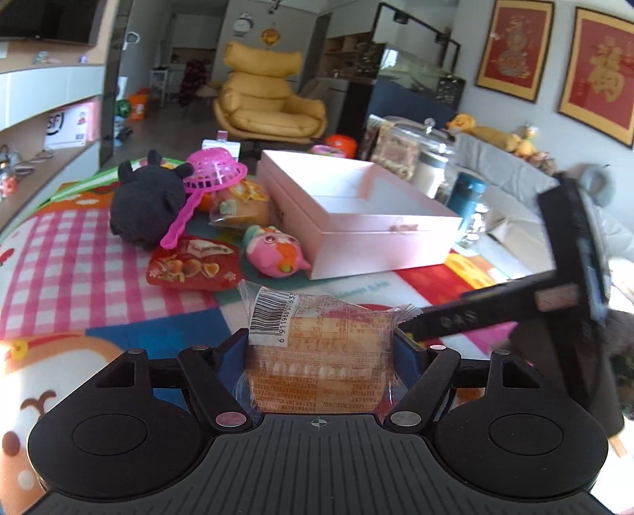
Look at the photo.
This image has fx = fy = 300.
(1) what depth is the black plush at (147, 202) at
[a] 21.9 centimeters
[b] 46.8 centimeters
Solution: [a]
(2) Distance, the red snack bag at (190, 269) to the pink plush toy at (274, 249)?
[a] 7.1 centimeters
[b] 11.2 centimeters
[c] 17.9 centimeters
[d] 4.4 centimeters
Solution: [a]
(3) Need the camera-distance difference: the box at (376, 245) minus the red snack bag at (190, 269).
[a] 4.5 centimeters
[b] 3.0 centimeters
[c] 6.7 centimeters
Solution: [c]
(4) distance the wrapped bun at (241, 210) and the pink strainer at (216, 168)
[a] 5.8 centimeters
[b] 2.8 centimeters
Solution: [a]
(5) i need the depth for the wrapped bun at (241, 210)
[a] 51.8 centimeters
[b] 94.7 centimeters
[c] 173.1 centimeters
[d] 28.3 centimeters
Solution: [d]
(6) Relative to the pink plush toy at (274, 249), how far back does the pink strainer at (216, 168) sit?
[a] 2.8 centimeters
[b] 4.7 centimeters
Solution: [b]
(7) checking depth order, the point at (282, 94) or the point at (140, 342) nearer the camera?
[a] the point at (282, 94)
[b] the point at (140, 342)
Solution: [b]
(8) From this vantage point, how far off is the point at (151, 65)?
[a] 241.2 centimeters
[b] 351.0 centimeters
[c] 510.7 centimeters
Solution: [b]
